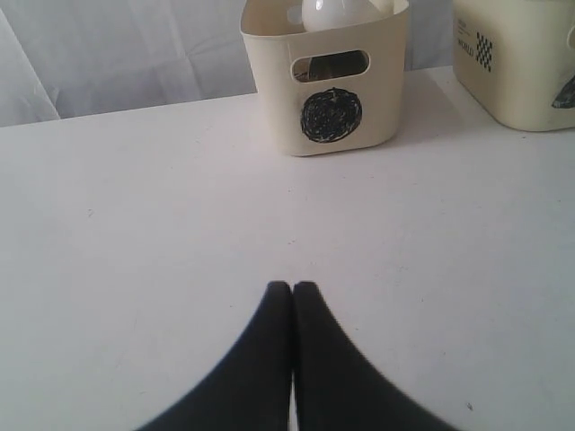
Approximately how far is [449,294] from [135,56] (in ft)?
2.097

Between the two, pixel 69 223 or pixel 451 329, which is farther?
pixel 69 223

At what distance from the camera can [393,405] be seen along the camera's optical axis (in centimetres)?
6.5

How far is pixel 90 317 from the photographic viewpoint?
0.351 metres

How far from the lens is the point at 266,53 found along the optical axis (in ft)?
1.415

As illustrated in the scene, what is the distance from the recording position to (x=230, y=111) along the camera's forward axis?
663mm

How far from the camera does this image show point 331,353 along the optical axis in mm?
81

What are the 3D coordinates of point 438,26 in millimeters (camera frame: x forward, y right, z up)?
(699, 239, 265)

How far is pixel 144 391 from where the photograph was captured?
28.8 cm

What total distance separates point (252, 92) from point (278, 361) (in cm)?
73.0

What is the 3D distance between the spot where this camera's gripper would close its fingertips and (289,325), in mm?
29

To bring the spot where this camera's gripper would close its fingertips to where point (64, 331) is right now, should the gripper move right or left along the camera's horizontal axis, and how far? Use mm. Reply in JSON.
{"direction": "left", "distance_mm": 172}

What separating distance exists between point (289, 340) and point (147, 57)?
2.436 ft

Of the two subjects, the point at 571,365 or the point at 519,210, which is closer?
the point at 571,365

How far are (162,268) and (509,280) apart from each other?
0.279m

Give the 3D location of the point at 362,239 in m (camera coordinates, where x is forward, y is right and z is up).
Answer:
(0.385, 0.066, -0.038)

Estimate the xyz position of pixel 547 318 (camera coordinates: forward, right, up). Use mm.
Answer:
(294, 172, -81)

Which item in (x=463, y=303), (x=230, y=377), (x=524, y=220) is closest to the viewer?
(x=230, y=377)

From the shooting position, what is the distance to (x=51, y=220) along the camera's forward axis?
0.482 meters

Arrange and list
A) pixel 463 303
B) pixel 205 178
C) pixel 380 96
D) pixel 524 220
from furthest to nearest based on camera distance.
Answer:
1. pixel 205 178
2. pixel 380 96
3. pixel 524 220
4. pixel 463 303

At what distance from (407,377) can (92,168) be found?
46.5 cm

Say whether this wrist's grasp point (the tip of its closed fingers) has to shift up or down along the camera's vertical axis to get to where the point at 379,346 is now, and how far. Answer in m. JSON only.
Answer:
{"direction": "down", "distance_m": 0.067}

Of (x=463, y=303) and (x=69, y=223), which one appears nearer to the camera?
(x=463, y=303)

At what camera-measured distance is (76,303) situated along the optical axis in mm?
366

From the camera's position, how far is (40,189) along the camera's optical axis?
54.7cm

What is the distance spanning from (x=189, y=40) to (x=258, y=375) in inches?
28.73

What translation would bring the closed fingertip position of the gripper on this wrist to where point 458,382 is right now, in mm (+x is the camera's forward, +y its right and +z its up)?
(145, 100, -79)
